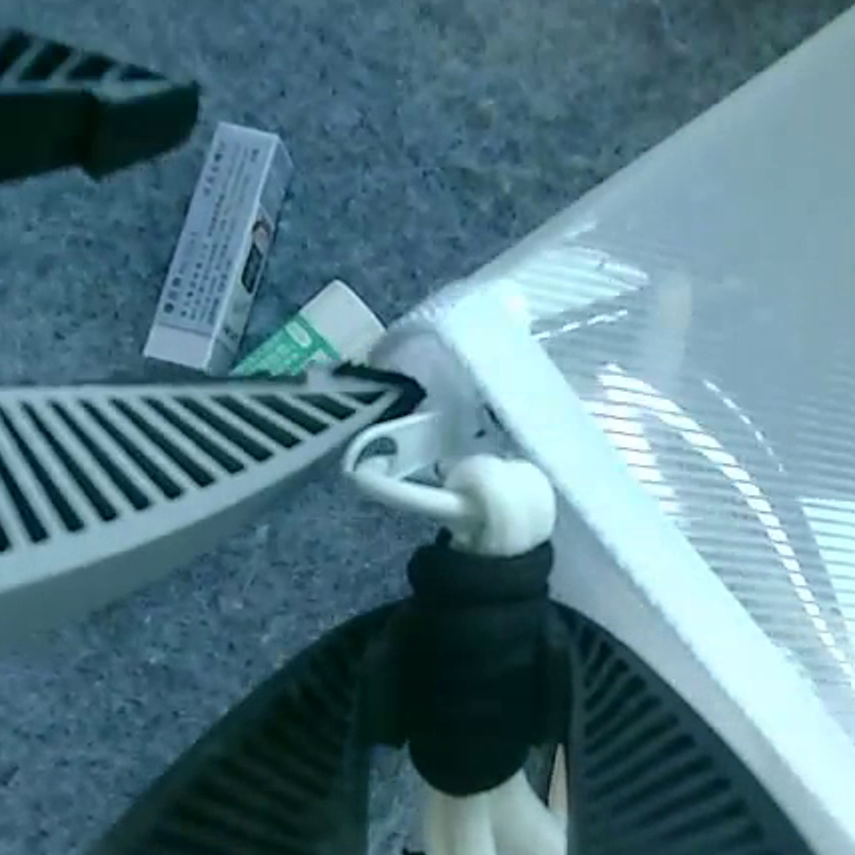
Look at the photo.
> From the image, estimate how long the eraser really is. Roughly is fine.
0.06 m.
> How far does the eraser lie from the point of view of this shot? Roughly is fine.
0.22 m.
